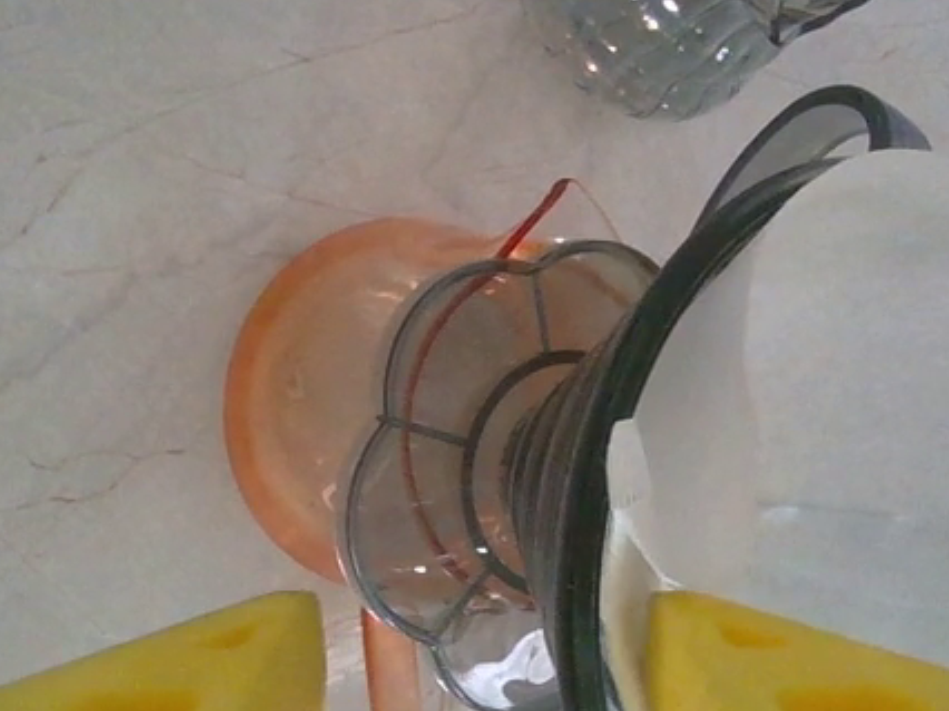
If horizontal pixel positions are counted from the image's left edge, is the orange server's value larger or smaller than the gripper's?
smaller
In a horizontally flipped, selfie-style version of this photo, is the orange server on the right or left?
right
